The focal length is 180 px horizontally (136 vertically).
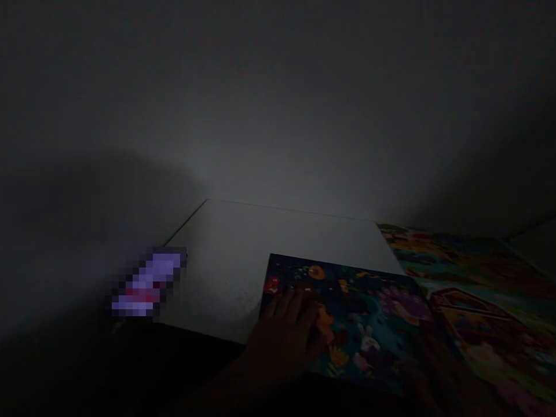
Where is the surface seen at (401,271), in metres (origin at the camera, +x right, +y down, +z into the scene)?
(0.275, 0.193, 0.469)

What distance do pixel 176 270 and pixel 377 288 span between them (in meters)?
0.43

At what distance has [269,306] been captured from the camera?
1.053 ft

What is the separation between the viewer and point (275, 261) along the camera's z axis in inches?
16.80

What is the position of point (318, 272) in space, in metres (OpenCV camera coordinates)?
(0.085, 0.188, 0.418)

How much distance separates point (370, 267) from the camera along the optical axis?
46.4cm

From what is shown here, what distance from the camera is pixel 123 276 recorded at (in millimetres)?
345

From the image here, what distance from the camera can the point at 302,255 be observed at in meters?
0.46

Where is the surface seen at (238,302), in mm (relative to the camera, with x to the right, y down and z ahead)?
(-75, 233, 326)

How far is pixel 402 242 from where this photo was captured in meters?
0.57

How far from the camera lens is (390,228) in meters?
0.63

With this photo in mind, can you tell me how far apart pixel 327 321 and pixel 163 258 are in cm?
34.4

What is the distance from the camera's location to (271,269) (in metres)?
0.40

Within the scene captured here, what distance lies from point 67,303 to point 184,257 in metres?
0.38

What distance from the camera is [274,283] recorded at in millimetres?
373
